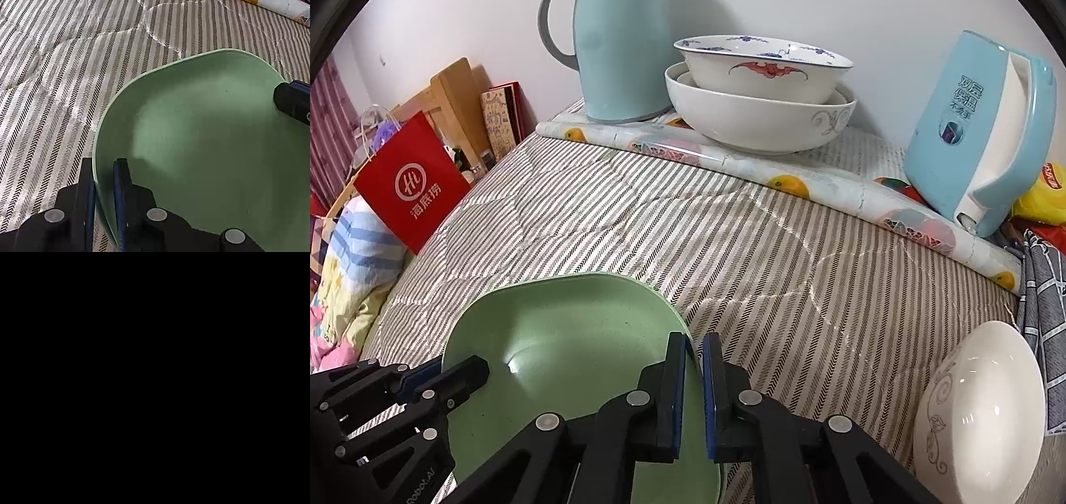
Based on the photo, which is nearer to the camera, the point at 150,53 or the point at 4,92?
the point at 4,92

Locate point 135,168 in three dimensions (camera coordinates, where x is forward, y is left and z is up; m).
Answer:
(0.141, 0.011, -0.024)

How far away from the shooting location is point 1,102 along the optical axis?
0.541 ft

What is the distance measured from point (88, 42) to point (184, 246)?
18.4 centimetres

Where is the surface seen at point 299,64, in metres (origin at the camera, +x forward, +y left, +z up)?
(0.252, -0.169, 0.064)

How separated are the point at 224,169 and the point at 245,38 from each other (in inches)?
6.17

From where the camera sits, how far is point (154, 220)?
0.08 metres

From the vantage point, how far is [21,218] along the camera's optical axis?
137mm

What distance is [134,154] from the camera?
0.468 ft

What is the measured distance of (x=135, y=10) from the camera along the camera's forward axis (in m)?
0.23

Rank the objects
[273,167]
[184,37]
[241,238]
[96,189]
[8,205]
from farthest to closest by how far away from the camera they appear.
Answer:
[184,37] > [273,167] > [8,205] > [96,189] > [241,238]

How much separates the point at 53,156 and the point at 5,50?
0.354 feet

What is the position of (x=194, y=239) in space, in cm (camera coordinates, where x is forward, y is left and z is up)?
(7.4, -1.4, -3.5)

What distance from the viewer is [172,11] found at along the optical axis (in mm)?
240

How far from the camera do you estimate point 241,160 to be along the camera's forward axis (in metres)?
0.16

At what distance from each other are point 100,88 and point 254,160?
124mm

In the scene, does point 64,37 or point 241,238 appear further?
point 64,37

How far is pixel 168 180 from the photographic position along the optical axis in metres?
0.15

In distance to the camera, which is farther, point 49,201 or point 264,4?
point 264,4

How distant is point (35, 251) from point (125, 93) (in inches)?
3.83

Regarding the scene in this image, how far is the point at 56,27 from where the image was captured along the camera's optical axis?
20.4cm

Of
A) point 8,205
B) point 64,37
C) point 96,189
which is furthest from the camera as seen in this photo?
point 64,37

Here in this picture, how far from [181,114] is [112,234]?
8.2 centimetres
